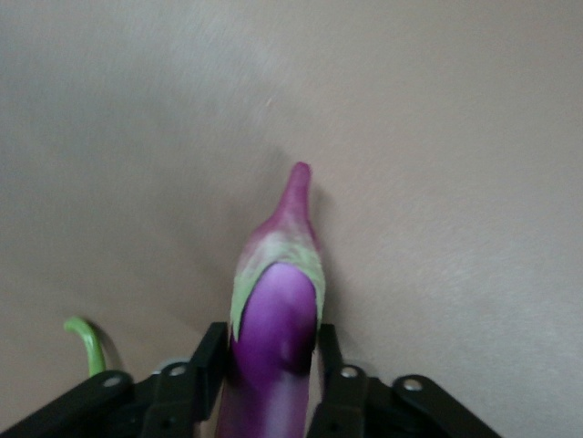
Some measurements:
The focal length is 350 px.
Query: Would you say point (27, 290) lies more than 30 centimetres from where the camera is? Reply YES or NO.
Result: NO.
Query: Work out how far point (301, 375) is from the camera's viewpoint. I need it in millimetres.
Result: The camera sees point (301, 375) at a depth of 134 millimetres.
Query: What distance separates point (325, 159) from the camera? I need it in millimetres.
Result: The camera is separated from point (325, 159) by 160 millimetres.
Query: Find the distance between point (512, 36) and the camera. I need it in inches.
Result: Point (512, 36) has a depth from the camera of 5.9 inches.
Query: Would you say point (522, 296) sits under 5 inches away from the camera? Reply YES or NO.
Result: NO.
